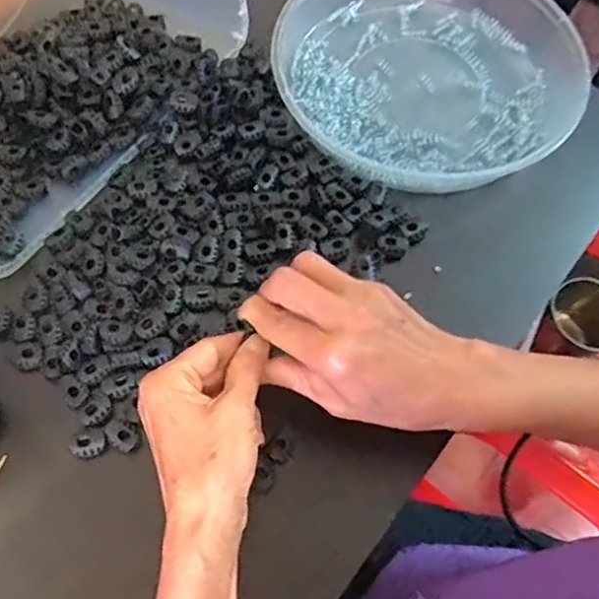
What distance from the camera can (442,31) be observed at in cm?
53.2

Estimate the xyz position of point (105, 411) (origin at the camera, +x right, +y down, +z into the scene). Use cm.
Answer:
(-12.1, 7.0, 35.8)

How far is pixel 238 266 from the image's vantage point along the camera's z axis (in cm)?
41.2

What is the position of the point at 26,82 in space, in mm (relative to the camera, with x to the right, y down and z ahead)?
(-206, -163, 436)

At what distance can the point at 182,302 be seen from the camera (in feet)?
1.30

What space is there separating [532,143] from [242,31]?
9.59 inches

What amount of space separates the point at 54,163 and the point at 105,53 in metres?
0.10

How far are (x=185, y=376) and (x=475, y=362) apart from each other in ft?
0.51

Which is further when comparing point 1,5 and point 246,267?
point 1,5

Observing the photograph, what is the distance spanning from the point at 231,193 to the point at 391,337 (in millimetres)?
189

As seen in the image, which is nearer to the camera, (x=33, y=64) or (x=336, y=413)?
(x=336, y=413)

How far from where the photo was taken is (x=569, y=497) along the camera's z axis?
707 millimetres

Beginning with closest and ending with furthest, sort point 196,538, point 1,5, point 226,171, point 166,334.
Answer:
point 196,538, point 166,334, point 226,171, point 1,5

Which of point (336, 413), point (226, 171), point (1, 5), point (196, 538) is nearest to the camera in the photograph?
point (196, 538)

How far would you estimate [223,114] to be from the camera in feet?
1.52

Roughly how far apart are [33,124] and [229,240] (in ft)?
0.56

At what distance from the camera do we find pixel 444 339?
33.1 cm

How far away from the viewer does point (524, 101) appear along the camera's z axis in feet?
1.66

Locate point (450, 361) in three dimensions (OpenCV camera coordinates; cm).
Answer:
(7.9, 3.3, 32.4)

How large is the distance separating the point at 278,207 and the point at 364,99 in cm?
12.7

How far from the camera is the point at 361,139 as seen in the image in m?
0.47

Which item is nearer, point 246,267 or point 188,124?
point 246,267

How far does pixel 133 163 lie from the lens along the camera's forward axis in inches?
17.40
